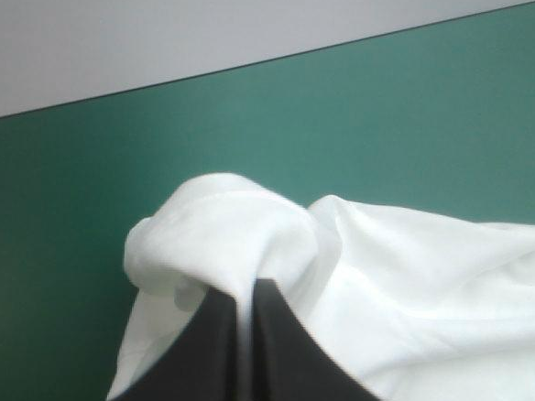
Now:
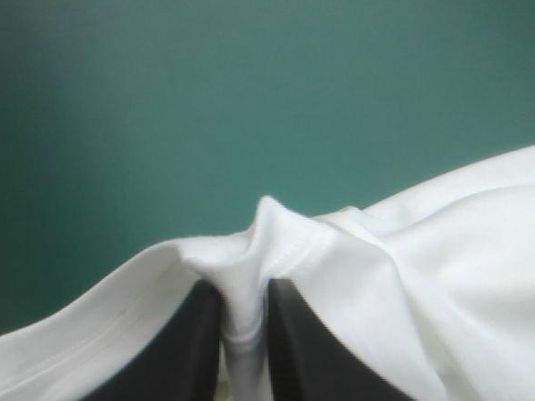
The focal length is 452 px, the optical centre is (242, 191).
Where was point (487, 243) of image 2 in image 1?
out of view
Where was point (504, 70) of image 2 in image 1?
out of view
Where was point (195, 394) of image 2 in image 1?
on the gripper
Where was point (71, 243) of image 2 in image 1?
hidden
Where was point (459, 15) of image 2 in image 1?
out of view
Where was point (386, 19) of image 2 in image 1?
out of view
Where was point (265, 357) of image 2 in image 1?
moved
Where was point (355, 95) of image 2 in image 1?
out of view
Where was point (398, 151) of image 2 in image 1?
out of view
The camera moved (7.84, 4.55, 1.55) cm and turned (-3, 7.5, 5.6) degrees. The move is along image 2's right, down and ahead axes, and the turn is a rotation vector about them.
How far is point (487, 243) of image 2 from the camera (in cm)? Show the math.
Match in image 1: out of view, so can't triangulate
Estimated depth ~ 18.4 cm
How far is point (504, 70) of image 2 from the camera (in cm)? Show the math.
Match in image 1: out of view, so can't triangulate
Estimated depth ~ 29.5 cm
